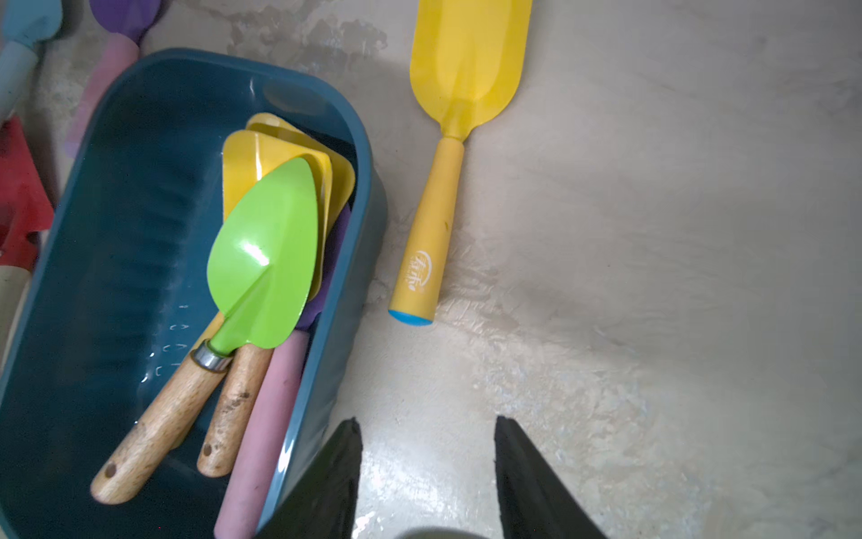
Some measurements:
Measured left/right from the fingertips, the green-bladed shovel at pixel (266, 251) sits nine centimetres left.
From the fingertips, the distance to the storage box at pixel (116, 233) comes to twenty-two centimetres.
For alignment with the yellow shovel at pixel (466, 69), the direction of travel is right.
